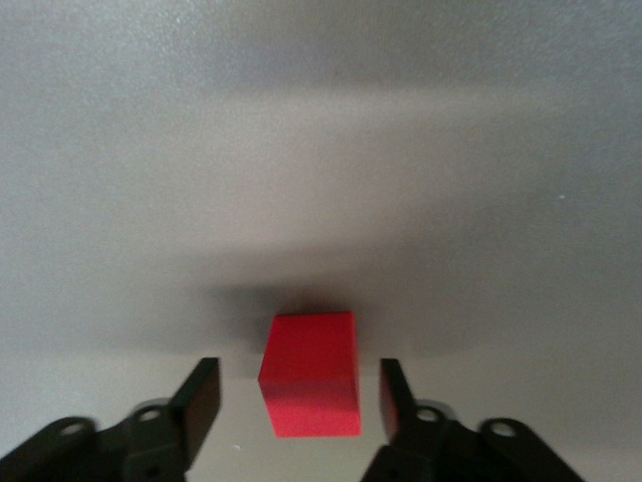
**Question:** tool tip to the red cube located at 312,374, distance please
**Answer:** Approximately 3.4 cm.

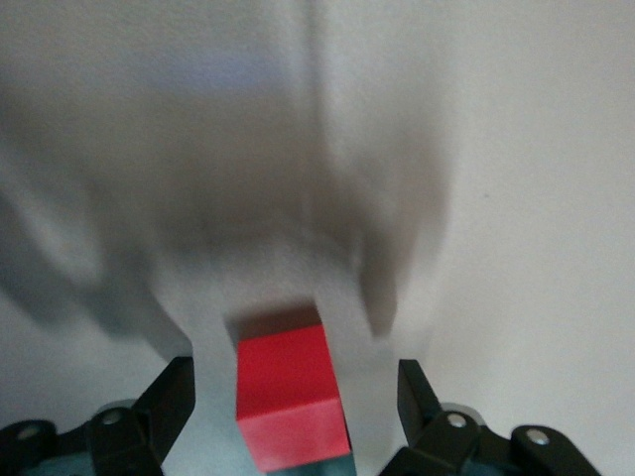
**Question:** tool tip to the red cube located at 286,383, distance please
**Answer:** Approximately 3.9 cm.

